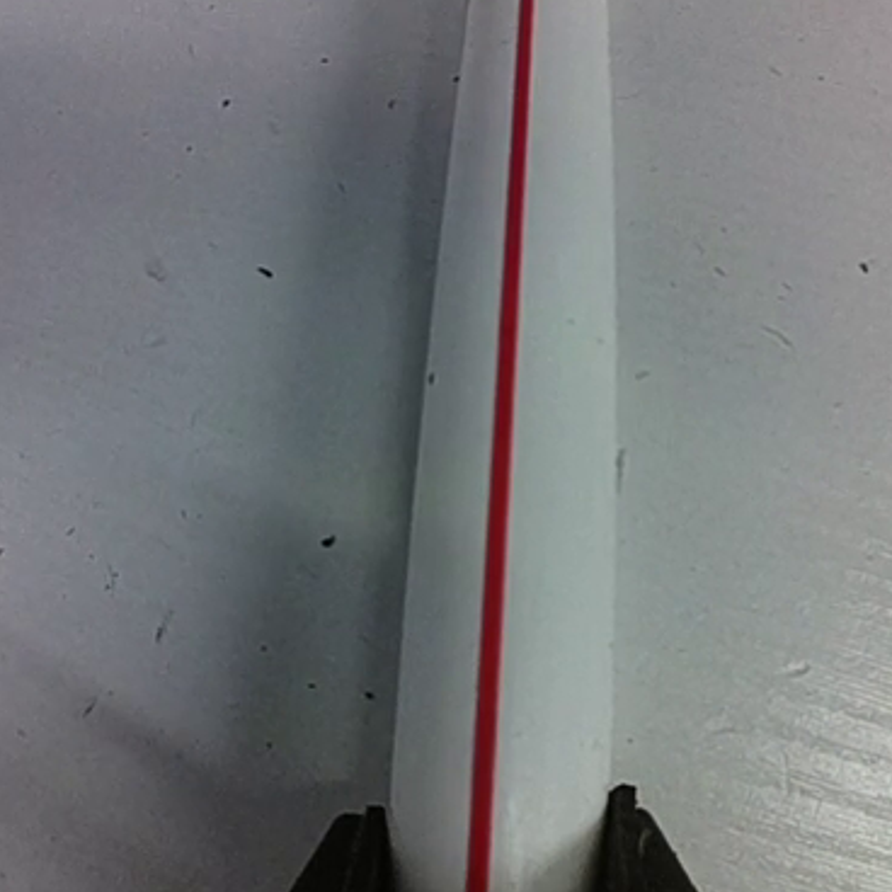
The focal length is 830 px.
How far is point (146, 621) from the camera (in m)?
0.117
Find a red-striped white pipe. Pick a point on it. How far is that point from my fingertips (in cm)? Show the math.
Where the fingertips would meet: at (500, 841), depth ≈ 9.4 cm
Red-striped white pipe: at (510, 585), depth ≈ 10.1 cm
Forward = object depth - fingertip depth = 10.1 - 9.4 = 0.7 cm
Right of the fingertips ≈ 0.1 cm
Down from the fingertips ≈ -3.2 cm
Total distance = sqrt(forward^2 + right^2 + down^2) = sqrt(0.7^2 + 0.1^2 + (-3.2)^2) = 3.3 cm
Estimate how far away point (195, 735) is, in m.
0.109
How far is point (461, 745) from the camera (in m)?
0.093
